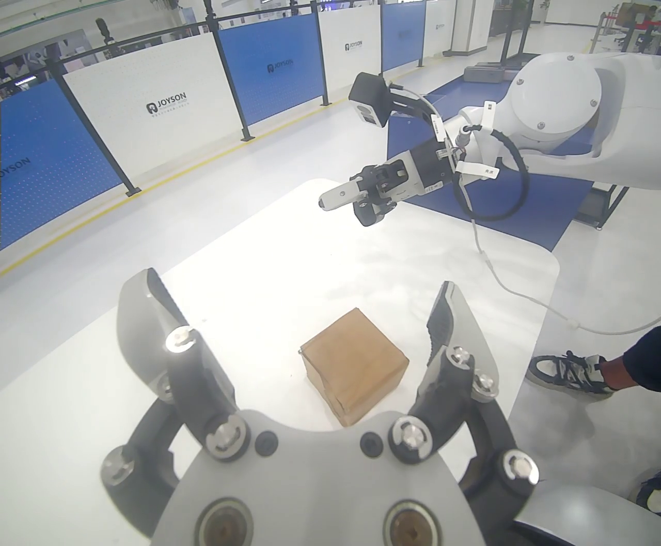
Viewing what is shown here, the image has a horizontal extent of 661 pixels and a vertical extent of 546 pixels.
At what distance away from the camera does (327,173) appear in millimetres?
2243

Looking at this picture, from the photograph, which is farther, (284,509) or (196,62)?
(196,62)

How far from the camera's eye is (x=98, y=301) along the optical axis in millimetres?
1543

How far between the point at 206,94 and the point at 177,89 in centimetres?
29.4

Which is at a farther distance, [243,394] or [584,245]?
[584,245]

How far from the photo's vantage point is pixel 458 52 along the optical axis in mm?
4401

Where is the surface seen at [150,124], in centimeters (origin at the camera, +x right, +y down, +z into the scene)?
(-173.4, -150.4, 239.8)

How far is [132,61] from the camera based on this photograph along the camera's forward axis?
6.755 feet

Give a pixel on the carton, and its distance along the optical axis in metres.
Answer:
[353, 367], 0.246 metres

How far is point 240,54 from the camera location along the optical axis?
101.17 inches

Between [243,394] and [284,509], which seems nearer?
[284,509]

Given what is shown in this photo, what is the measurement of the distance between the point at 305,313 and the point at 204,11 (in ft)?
12.066

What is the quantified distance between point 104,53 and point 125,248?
75.76 inches

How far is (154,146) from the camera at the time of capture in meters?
2.512

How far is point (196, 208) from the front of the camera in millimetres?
2157

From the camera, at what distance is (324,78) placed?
3.363 metres

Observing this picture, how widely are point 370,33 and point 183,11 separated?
2.555 meters

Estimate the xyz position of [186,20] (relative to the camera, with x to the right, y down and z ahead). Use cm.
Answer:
(-143.2, -266.9, 238.4)
